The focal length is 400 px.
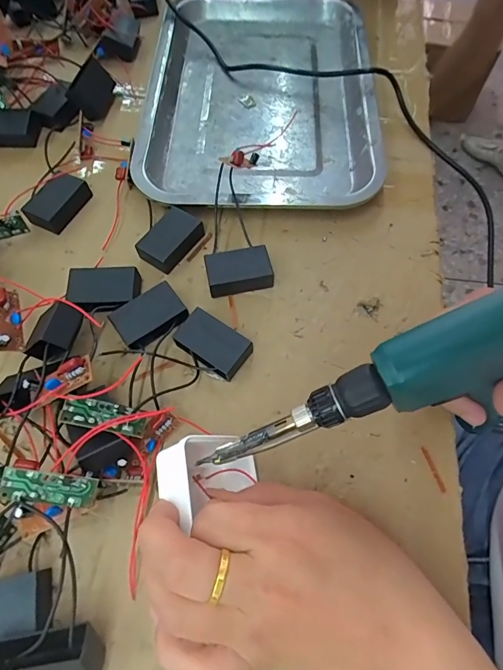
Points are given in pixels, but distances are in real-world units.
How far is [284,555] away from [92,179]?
0.328m

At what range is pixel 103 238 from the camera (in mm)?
327

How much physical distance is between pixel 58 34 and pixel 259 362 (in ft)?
1.376

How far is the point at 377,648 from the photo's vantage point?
6.48 inches

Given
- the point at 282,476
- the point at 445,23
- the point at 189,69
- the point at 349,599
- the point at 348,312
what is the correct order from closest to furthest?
1. the point at 349,599
2. the point at 282,476
3. the point at 348,312
4. the point at 189,69
5. the point at 445,23

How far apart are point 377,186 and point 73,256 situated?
25.1cm

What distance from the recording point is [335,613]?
162 mm

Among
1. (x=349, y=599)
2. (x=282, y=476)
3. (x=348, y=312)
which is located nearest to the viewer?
(x=349, y=599)

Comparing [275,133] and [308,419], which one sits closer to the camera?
[308,419]

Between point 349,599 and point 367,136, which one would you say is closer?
point 349,599

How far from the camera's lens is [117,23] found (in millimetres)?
410

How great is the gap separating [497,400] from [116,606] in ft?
0.747

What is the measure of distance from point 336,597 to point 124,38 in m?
0.500

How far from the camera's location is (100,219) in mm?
335

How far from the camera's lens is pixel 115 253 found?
32.1 centimetres

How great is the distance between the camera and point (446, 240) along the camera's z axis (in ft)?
4.407

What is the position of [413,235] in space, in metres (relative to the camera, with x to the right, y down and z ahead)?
(0.132, -0.081, 0.320)

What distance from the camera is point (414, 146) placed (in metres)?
0.363

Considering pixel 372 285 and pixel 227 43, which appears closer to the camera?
pixel 372 285

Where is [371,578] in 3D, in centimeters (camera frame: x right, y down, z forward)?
(5.1, 10.4, 17.2)

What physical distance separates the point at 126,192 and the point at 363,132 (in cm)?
21.5

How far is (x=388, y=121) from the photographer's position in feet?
1.238

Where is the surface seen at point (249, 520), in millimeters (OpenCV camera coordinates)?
(-1, 79, 172)
